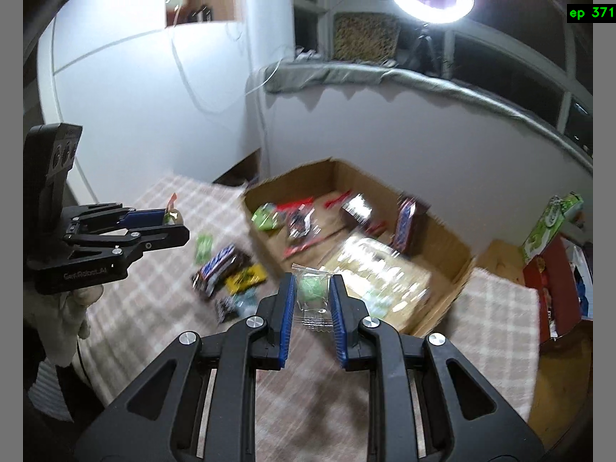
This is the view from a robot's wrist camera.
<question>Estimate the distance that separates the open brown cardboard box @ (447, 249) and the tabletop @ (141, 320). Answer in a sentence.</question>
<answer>Measured in 3D, the distance from the open brown cardboard box @ (447, 249) to the tabletop @ (141, 320) is 15.4 inches.</answer>
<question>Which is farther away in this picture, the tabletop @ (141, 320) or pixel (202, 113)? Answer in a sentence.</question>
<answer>Between the tabletop @ (141, 320) and pixel (202, 113), the object deeper in the scene is pixel (202, 113).</answer>
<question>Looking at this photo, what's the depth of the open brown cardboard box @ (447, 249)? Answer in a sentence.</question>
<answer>From the lens, the open brown cardboard box @ (447, 249) is about 8.7 inches away.</answer>
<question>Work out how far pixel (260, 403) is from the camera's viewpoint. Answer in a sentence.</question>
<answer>Pixel (260, 403) is at a depth of 5.9 inches.</answer>
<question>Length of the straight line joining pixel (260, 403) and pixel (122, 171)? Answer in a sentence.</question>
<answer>The Euclidean distance from pixel (260, 403) to pixel (122, 171) measures 21.0 inches.</answer>
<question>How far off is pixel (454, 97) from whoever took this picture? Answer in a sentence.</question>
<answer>In this image, the depth of pixel (454, 97) is roughly 16.2 inches.</answer>
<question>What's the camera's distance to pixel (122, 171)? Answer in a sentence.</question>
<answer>The distance between the lens and pixel (122, 171) is 14.5 inches.</answer>
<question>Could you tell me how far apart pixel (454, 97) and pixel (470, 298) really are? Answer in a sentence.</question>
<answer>A string stretched from pixel (454, 97) to pixel (470, 298) would measure 20.0 inches.</answer>
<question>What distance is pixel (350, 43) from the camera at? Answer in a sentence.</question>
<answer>The depth of pixel (350, 43) is 35.3 inches.</answer>
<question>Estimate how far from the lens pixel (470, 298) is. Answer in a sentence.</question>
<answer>From the lens, pixel (470, 298) is about 8.3 inches away.</answer>
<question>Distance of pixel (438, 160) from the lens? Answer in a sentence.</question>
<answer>The photo places pixel (438, 160) at a depth of 21.4 inches.</answer>
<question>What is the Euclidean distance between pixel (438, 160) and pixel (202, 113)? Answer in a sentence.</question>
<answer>The 3D distance between pixel (438, 160) and pixel (202, 113) comes to 27.8 inches.</answer>
